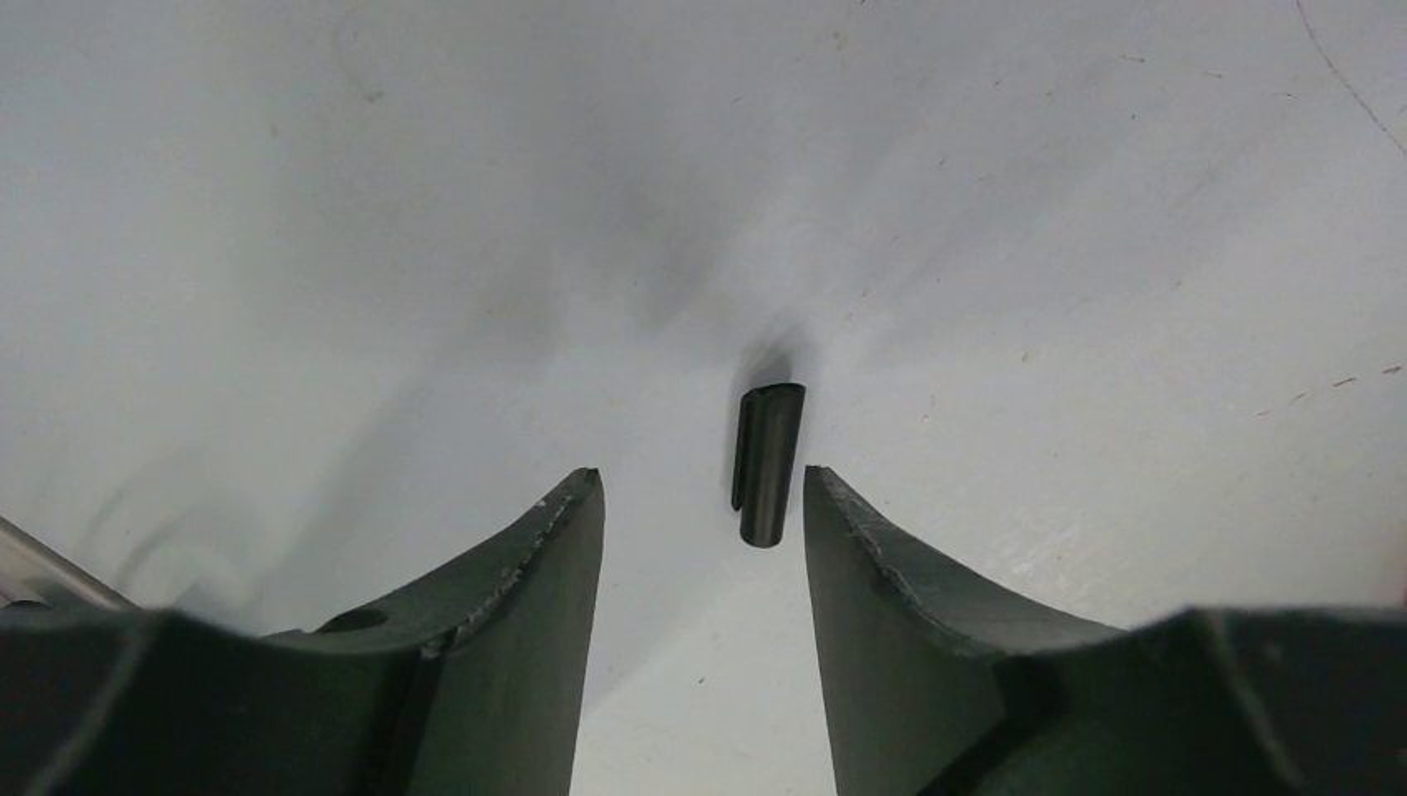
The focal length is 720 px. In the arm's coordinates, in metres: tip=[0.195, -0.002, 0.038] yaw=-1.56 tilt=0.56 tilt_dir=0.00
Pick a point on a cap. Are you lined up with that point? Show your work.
Cap: pixel (767, 465)
Going straight down, the gripper lands at: (701, 436)
Error right in the image ≈ 0.016 m
Error up in the image ≈ -0.005 m
Image right, in the arm's axes = (cos(yaw), sin(yaw)) = (cos(-1.56), sin(-1.56)) = (0.011, -1.000)
Image up, in the arm's axes = (-sin(yaw), cos(yaw)) = (1.000, 0.011)
Move = error right · image right + error up · image up = 0.016 · (0.011, -1.000) + (-0.005) · (1.000, 0.011) = (-0.005, -0.016) m
Target = tip + move = (0.195, -0.002) + (-0.005, -0.016) = (0.190, -0.018) m
Distance to move = √((-0.005)² + (-0.016)²) = 0.017 m
Lined up (within 0.02 m)? 0.017 < 0.02, so yes
